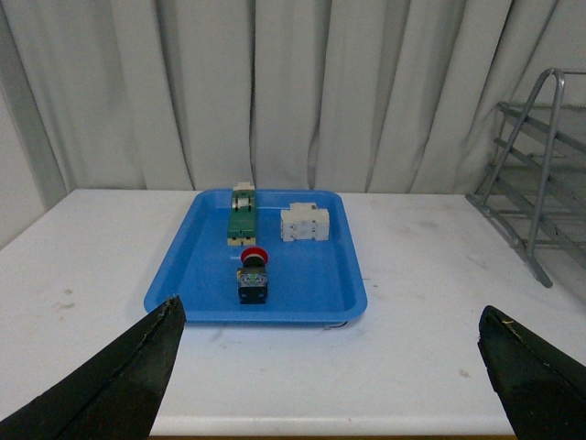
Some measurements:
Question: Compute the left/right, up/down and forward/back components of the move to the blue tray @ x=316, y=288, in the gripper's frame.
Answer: right: 23 mm, down: 249 mm, forward: 306 mm

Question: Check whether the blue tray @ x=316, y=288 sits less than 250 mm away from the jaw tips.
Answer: nope

